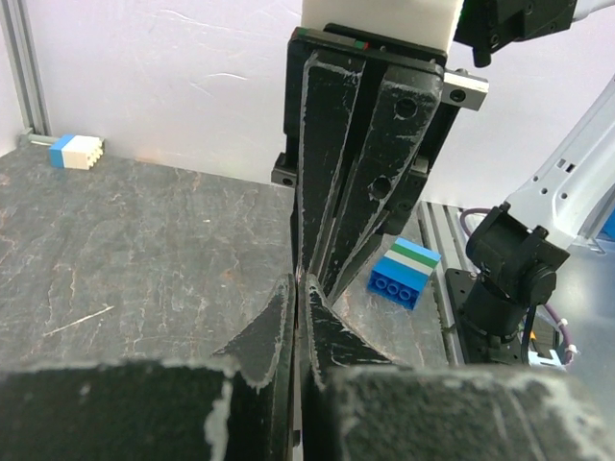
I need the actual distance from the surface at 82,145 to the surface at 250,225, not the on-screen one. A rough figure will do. 329mm
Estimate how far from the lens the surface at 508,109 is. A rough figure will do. 660mm
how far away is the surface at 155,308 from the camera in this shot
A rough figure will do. 451mm
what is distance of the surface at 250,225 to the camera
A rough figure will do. 616mm
